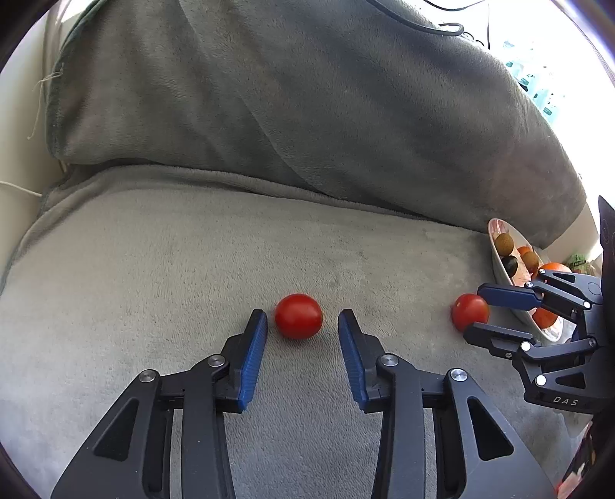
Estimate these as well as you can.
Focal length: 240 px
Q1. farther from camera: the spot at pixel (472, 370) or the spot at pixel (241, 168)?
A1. spot at pixel (241, 168)

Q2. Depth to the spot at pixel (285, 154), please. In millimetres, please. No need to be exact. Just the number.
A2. 169

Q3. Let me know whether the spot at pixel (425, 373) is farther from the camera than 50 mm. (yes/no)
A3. Yes.

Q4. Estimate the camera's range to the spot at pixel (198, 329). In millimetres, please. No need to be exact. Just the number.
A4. 114

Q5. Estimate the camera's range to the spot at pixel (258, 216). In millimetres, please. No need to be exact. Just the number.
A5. 177

